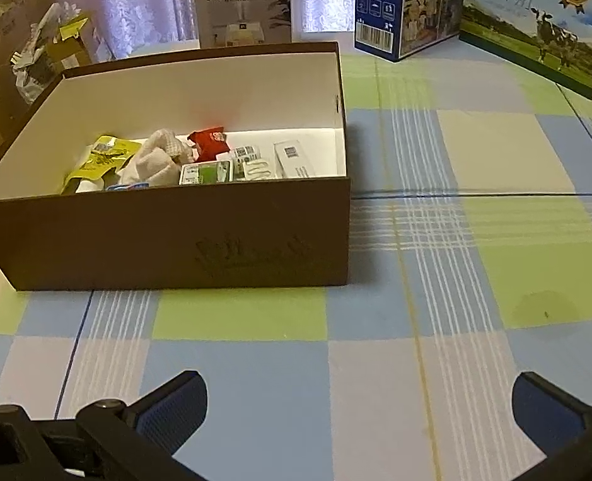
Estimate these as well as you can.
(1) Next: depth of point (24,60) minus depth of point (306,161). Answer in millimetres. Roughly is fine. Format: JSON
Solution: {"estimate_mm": 570}
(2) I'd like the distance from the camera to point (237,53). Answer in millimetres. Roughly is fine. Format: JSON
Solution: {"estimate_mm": 497}
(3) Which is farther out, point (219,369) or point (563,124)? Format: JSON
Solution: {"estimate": "point (563,124)"}
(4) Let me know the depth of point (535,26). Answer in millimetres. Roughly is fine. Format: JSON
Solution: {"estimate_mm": 627}
